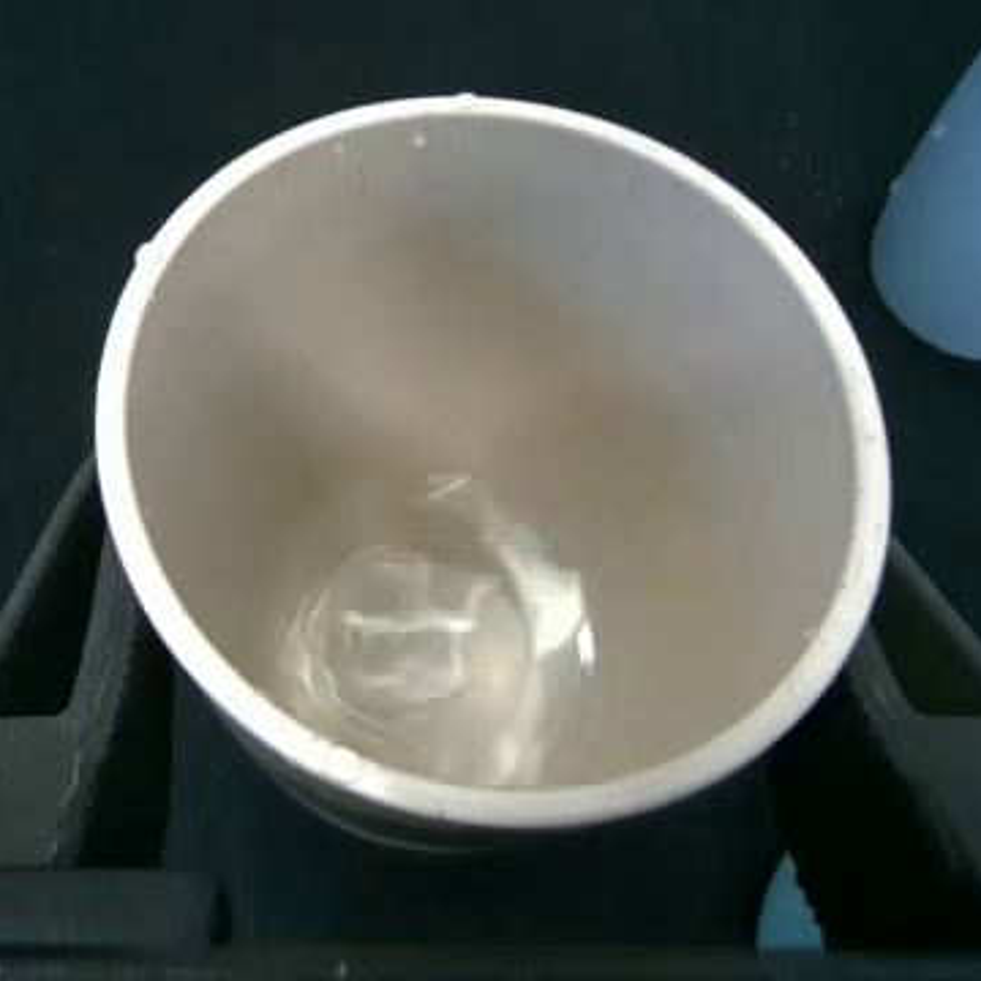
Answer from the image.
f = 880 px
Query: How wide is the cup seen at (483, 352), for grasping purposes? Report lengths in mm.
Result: 71 mm.
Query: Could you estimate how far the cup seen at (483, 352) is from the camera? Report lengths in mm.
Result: 127 mm.
